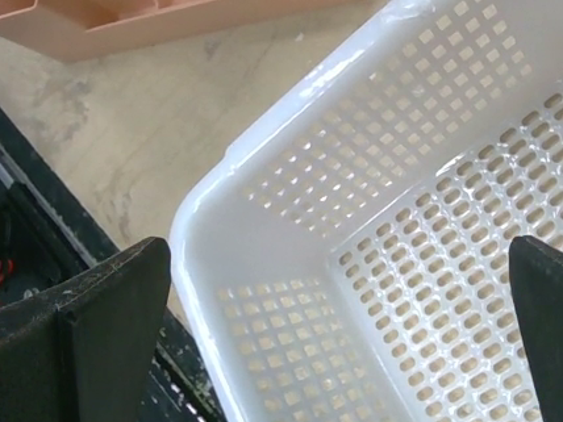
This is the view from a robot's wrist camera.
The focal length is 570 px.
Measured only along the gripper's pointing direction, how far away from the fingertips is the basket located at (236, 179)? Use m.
0.109

